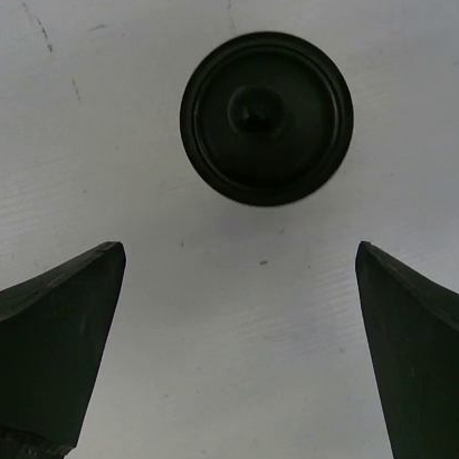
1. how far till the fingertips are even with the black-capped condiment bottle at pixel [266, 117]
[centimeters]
1.0cm
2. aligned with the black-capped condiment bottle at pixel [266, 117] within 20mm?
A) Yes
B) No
B
